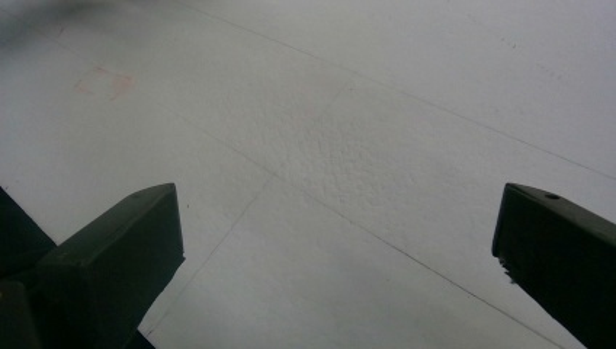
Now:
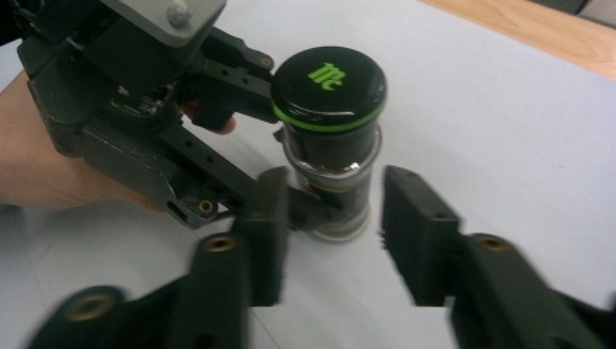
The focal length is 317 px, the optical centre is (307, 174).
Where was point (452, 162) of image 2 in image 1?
out of view
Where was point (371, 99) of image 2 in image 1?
out of view
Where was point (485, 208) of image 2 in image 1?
out of view
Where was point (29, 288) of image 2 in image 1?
[57, 49]
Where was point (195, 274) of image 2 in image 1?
on the gripper
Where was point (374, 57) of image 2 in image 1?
out of view
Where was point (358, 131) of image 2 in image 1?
out of view
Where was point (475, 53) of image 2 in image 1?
out of view
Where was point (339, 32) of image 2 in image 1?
out of view
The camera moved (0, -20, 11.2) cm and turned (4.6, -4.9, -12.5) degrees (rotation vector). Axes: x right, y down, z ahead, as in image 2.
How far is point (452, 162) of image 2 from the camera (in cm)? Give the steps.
In image 1: out of view, so can't triangulate
Depth by eye ~ 21.1 cm
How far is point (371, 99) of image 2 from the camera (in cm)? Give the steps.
In image 1: out of view, so can't triangulate
Depth by eye ~ 10.4 cm
